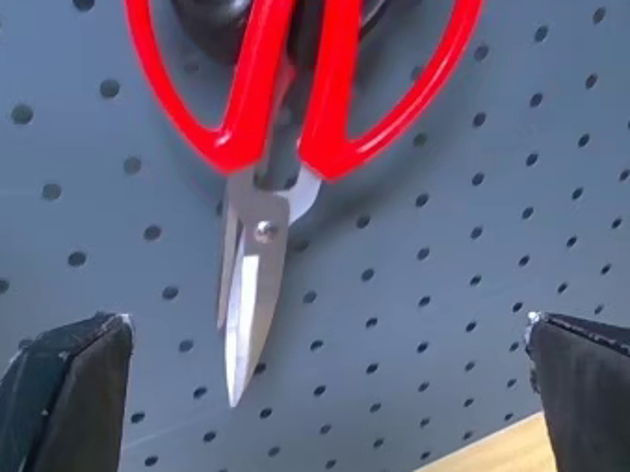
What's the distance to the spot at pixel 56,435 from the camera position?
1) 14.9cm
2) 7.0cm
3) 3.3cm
2)
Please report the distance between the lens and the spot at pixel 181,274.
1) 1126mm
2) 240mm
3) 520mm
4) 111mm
2)
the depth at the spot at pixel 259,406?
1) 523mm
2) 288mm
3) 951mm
2)
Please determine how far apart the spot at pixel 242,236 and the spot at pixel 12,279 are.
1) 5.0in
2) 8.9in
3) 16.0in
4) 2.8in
4)
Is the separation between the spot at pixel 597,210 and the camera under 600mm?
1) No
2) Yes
2)
